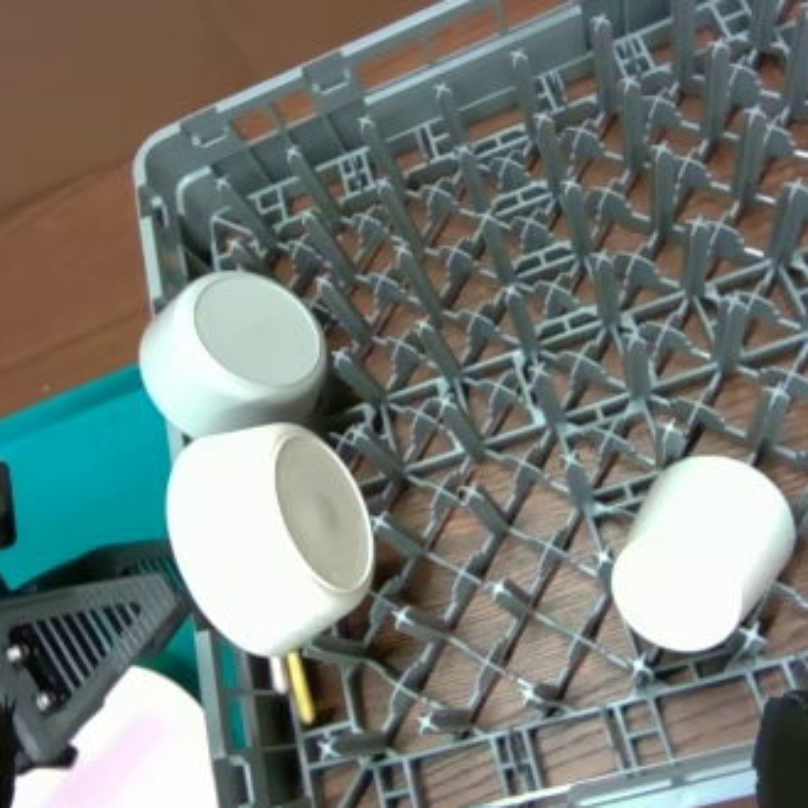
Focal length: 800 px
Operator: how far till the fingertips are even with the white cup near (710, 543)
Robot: 22.5 cm more.
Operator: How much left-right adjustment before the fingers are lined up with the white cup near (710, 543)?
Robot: Probably 14.1 cm right.
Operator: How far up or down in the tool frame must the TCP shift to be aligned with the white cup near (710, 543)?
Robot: You'd move 11.4 cm down.
